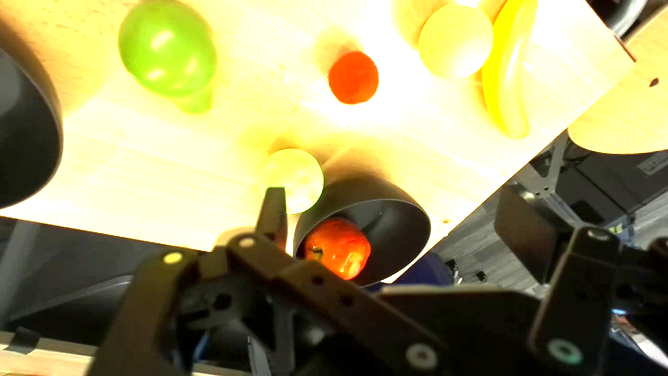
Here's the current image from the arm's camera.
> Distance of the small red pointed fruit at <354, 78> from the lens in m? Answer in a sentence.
The z-distance from the camera to the small red pointed fruit at <354, 78> is 0.321 meters.
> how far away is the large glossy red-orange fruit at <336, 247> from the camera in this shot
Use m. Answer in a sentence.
Seen from the camera, the large glossy red-orange fruit at <336, 247> lies at a depth of 0.447 meters.
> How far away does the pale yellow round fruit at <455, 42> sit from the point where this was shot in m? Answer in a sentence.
In camera coordinates, the pale yellow round fruit at <455, 42> has a depth of 0.312 meters.
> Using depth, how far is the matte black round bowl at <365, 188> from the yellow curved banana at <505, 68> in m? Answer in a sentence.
The actual distance between the matte black round bowl at <365, 188> and the yellow curved banana at <505, 68> is close to 0.178 meters.
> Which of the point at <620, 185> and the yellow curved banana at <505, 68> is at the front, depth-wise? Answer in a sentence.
From the camera's viewpoint, the closer of the point at <620, 185> and the yellow curved banana at <505, 68> is the yellow curved banana at <505, 68>.
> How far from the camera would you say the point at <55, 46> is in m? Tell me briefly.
The depth of the point at <55, 46> is 0.281 meters.
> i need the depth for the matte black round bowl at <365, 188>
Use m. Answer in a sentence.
The image puts the matte black round bowl at <365, 188> at a depth of 0.413 meters.
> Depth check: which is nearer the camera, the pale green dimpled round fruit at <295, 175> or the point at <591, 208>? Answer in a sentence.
Checking the pale green dimpled round fruit at <295, 175> against the point at <591, 208>, the one with less depth is the pale green dimpled round fruit at <295, 175>.
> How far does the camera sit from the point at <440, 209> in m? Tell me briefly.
The point at <440, 209> sits 0.549 meters from the camera.
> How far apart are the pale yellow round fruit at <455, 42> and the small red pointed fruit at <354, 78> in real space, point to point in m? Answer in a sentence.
The straight-line distance between the pale yellow round fruit at <455, 42> and the small red pointed fruit at <354, 78> is 0.087 meters.
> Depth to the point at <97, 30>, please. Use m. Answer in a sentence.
The point at <97, 30> appears at a camera distance of 0.280 meters.
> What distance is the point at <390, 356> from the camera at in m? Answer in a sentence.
The range from the camera to the point at <390, 356> is 0.067 meters.
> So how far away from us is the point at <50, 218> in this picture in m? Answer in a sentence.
Seen from the camera, the point at <50, 218> lies at a depth of 0.386 meters.
